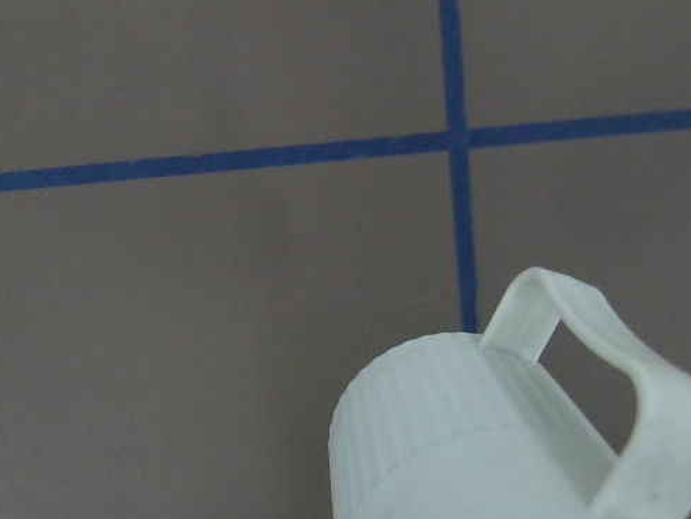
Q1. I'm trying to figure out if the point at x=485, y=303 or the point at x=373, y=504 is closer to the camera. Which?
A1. The point at x=373, y=504 is the nearer one.

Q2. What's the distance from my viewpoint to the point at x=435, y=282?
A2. Roughly 13 in from the viewpoint.

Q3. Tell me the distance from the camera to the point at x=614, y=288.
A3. Approximately 14 in.

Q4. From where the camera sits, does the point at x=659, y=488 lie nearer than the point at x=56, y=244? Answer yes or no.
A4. yes

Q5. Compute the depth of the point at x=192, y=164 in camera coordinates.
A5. 13 in from the camera.

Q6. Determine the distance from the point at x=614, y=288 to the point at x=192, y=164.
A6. Looks like 9 in.

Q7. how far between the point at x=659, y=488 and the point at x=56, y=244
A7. approx 12 in

